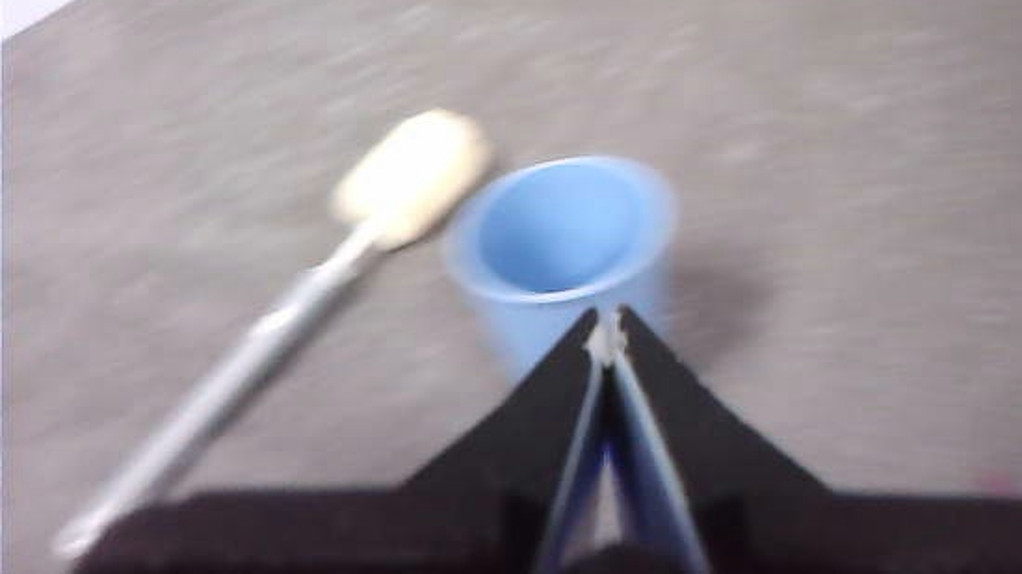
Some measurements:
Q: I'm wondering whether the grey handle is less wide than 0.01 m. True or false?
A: False.
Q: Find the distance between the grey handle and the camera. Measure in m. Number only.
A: 0.40
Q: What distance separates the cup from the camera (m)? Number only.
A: 0.36
